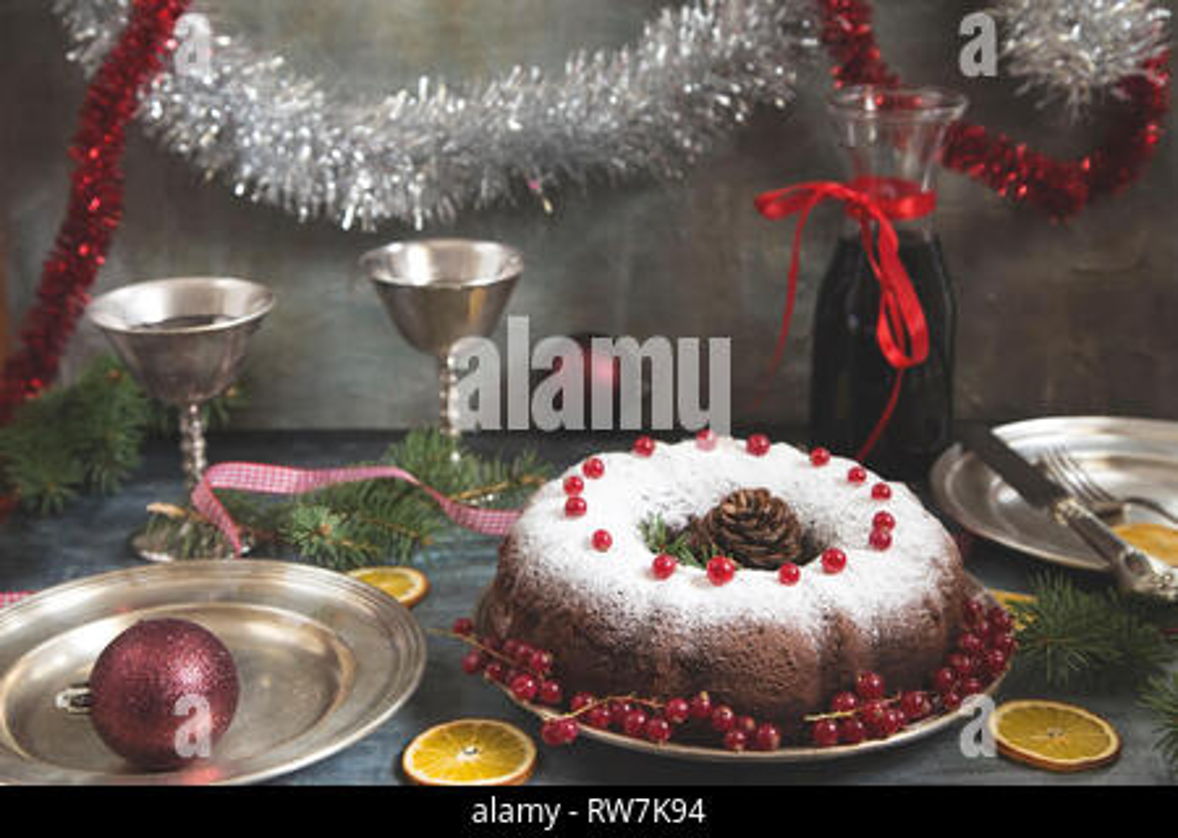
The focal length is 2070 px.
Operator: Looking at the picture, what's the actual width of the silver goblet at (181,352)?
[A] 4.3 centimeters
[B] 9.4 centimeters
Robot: B
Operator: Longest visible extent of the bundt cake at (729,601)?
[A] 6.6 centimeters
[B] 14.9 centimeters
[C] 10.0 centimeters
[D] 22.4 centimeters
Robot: D
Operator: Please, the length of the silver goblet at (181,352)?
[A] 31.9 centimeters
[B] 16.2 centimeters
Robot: B
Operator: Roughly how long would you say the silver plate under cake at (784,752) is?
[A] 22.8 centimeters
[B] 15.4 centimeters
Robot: A
